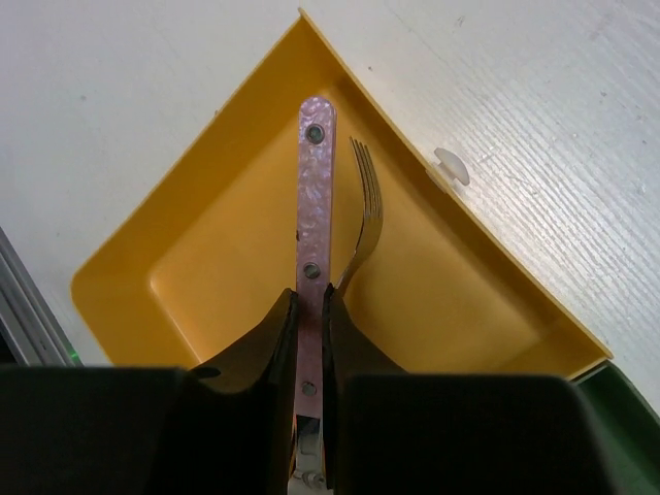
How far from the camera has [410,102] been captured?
21.9cm

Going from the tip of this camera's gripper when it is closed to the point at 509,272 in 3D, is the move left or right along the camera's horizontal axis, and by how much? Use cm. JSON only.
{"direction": "right", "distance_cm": 9.6}

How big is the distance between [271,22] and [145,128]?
11.2 cm

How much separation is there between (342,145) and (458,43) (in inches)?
3.14

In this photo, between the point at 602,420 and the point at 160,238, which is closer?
the point at 602,420

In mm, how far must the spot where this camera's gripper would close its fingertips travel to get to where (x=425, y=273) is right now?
90

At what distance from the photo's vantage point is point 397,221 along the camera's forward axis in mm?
222

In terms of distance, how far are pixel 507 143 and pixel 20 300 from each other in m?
0.382

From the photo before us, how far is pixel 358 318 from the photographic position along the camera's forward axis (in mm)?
231

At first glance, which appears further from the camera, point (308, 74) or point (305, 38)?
point (308, 74)

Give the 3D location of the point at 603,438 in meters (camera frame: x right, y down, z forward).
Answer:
(0.132, 0.090, 0.193)

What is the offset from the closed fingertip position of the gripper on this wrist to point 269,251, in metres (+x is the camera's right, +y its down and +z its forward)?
(-0.031, -0.018, 0.098)

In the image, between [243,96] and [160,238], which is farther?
[160,238]

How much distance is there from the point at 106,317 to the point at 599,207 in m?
0.273

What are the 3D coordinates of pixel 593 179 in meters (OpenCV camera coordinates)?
(0.126, -0.035, 0.192)

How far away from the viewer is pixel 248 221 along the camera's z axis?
0.827 ft

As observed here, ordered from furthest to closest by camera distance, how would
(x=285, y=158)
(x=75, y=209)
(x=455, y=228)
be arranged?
1. (x=75, y=209)
2. (x=285, y=158)
3. (x=455, y=228)

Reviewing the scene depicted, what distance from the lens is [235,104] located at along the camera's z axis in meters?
0.194

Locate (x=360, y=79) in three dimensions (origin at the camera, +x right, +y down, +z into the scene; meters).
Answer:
(0.017, -0.098, 0.227)

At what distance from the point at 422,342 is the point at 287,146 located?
137 millimetres

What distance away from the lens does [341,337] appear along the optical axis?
0.319 ft

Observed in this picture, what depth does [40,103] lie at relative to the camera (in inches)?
12.25

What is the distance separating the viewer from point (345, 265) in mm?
231

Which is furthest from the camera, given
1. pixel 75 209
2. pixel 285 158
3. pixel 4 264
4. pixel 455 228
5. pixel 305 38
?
pixel 4 264

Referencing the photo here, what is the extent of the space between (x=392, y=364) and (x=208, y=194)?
0.195 m

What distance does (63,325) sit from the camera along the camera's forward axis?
309 mm

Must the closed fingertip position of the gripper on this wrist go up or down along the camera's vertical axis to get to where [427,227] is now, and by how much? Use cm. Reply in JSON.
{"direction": "up", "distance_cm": 3.1}
